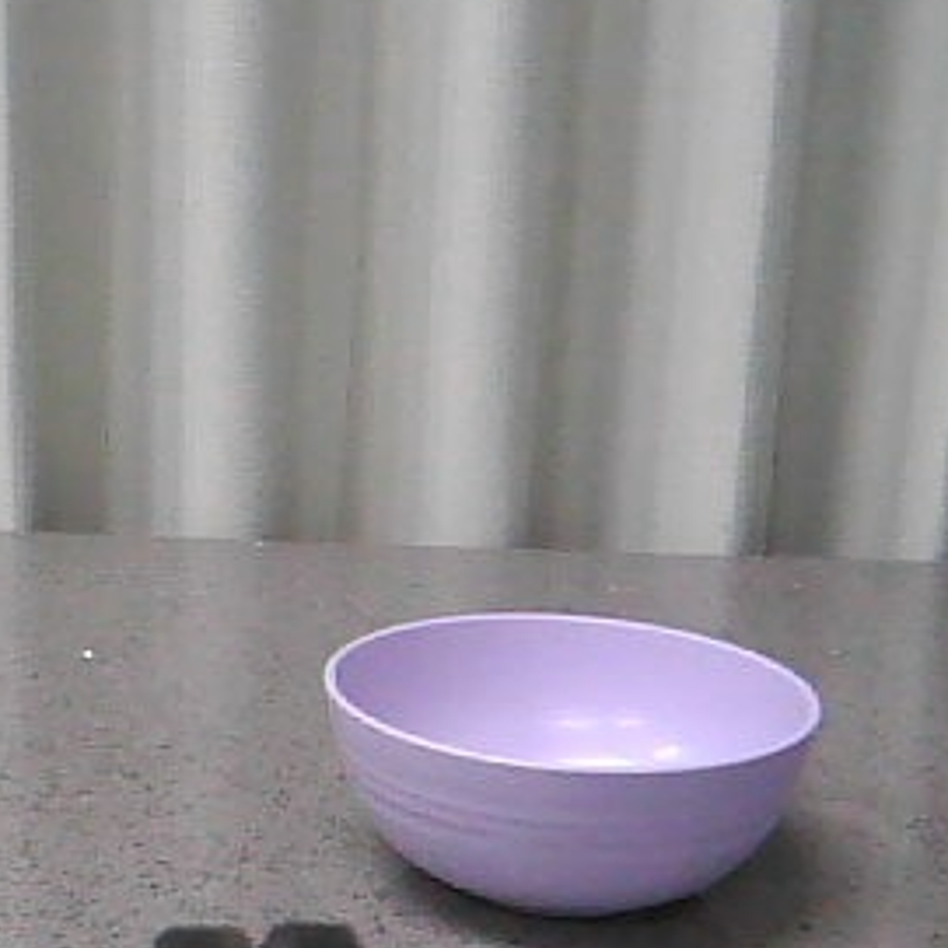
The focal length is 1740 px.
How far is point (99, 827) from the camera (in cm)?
53.1
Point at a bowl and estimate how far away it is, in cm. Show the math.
Position in the image: (662, 781)
Endpoints: (348, 764), (799, 764)
Apparent span = 799 − 348 = 451 px
True span ≈ 11.5 cm
Depth = focal length × true span ÷ apparent span = 1740 × 11.5 ÷ 451 = 44.4 cm
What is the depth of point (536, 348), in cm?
87.2
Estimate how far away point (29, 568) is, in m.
0.83
